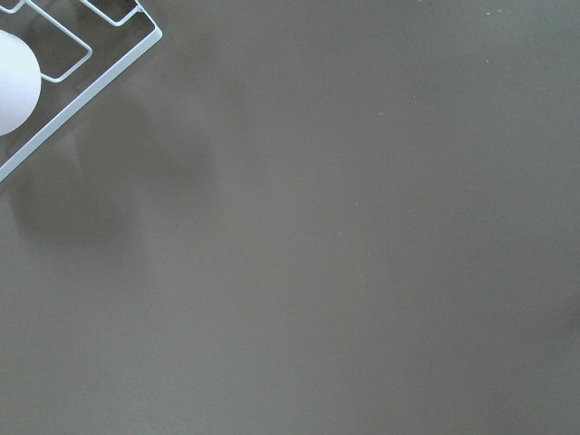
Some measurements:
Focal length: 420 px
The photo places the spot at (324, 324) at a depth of thirty-six centimetres.
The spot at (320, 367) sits thirty-six centimetres from the camera.
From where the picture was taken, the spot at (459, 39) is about thirty-six centimetres away.
